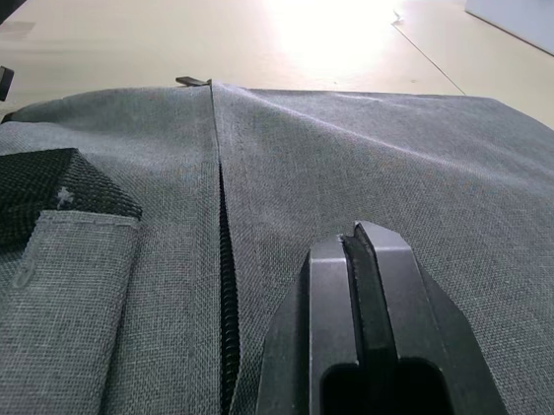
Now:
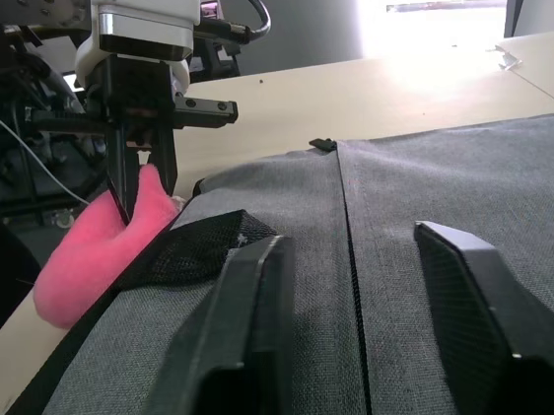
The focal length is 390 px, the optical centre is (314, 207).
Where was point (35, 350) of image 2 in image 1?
out of view
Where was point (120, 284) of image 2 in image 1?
out of view
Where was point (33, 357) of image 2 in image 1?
out of view
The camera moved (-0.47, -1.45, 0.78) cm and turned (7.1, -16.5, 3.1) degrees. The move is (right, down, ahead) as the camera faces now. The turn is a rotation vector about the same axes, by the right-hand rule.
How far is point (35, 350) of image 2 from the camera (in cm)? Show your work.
In image 1: out of view, so can't triangulate
Depth ~ 18.4 cm
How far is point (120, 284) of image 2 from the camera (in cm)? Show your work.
In image 1: out of view, so can't triangulate
Depth ~ 13.9 cm
